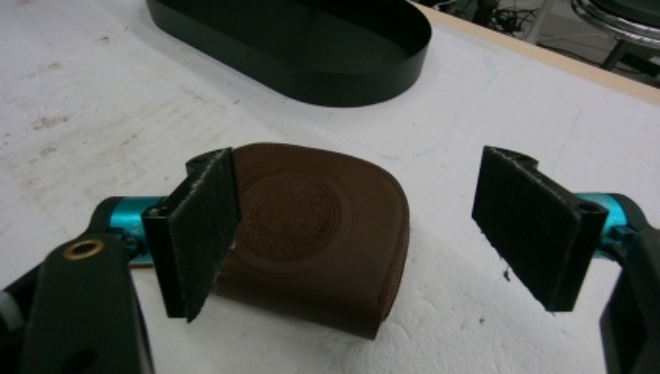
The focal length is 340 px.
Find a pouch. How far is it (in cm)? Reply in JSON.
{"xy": [312, 232], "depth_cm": 15.3}
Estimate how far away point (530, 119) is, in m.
0.256
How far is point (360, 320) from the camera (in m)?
0.137
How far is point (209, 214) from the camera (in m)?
0.087
